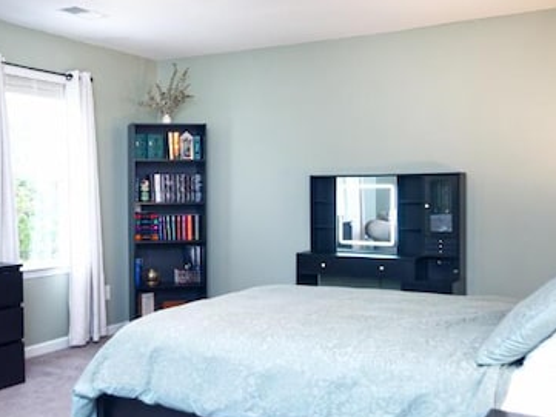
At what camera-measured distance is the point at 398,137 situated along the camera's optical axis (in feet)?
18.4

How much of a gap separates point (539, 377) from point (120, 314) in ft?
15.2

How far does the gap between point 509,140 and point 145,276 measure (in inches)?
129

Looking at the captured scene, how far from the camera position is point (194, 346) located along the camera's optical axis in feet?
9.63

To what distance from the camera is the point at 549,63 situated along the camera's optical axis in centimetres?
505

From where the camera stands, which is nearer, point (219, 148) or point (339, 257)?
point (339, 257)

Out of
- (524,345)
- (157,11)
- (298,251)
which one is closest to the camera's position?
(524,345)

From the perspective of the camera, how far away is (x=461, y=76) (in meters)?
5.35

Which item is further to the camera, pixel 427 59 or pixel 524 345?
pixel 427 59

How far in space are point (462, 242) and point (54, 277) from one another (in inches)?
129

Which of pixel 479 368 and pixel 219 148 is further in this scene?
pixel 219 148

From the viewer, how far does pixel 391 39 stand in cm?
560

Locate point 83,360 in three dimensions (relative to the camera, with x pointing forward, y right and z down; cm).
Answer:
(516, -149, 117)

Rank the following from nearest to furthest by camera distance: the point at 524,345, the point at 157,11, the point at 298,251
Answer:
the point at 524,345 < the point at 157,11 < the point at 298,251

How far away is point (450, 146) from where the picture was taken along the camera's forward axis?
17.7 ft

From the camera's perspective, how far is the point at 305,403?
265cm

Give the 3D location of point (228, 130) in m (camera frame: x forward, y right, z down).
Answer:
(6.36, -0.47, -0.74)

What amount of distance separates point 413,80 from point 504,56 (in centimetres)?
70

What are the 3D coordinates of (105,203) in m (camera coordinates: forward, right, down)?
(6.08, -1.57, -0.04)

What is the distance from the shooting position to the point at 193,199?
20.5ft

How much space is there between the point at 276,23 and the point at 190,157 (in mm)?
1558

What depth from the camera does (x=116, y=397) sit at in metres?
3.14

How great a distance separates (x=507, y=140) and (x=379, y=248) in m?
1.26
